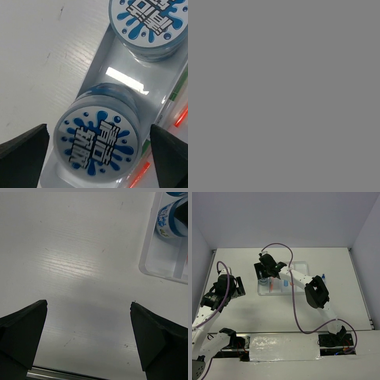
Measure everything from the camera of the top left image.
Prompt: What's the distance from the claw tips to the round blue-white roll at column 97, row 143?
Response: 1.3 cm

